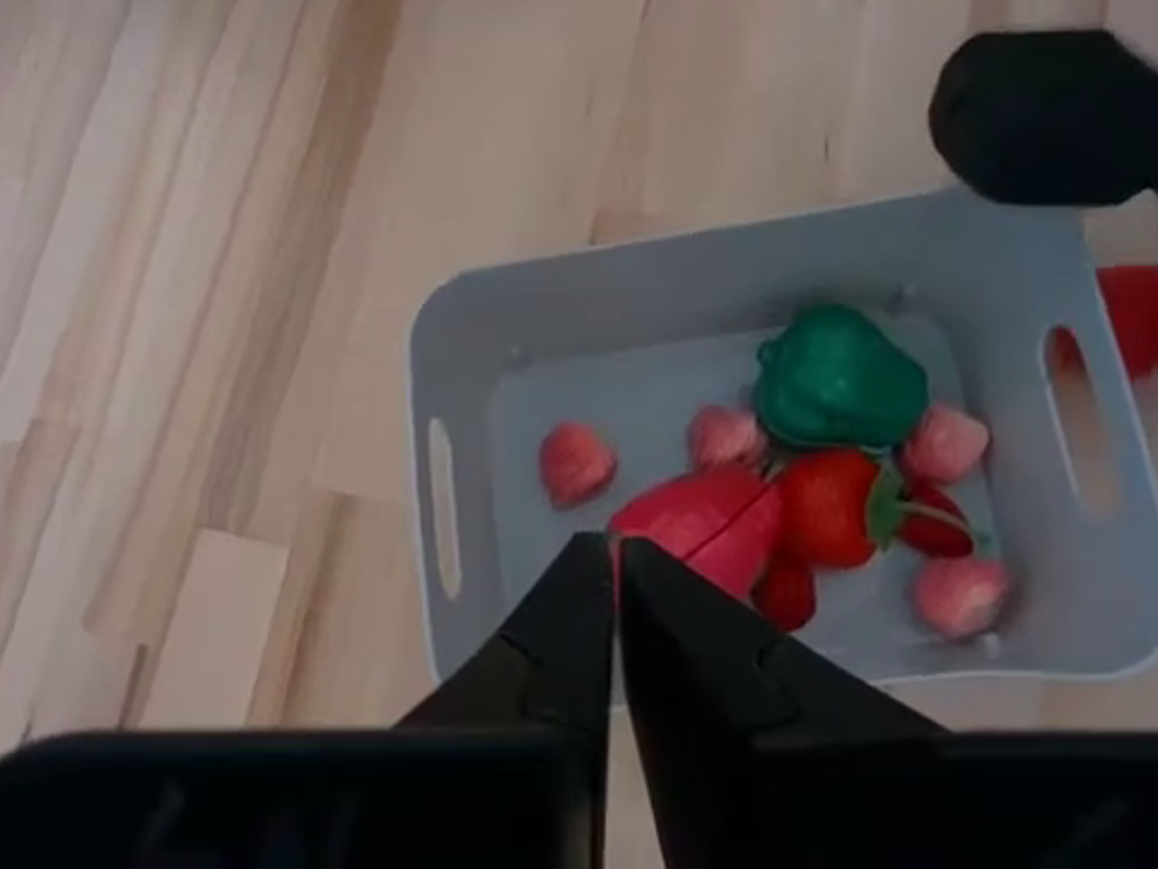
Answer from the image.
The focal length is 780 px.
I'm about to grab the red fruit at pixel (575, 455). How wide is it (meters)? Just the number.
0.027
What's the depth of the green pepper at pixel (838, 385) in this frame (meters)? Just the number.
0.255
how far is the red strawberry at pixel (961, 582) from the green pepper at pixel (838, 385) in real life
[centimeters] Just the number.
7.6
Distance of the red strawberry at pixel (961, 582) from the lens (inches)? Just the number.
9.9
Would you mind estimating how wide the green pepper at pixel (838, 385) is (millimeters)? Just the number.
55
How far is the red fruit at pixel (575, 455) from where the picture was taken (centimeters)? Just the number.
29.0
